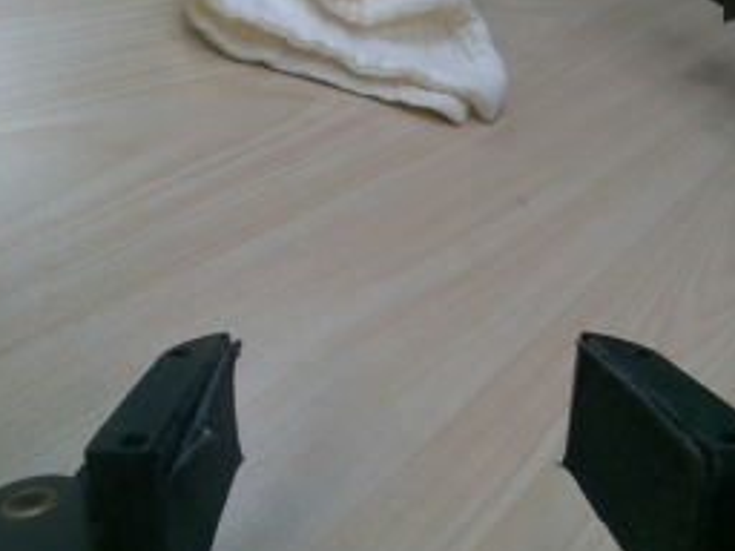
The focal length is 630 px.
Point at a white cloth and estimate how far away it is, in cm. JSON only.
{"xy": [397, 47], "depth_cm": 28.4}
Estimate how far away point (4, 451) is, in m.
0.138
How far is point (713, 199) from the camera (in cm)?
29.9
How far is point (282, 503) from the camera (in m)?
0.149
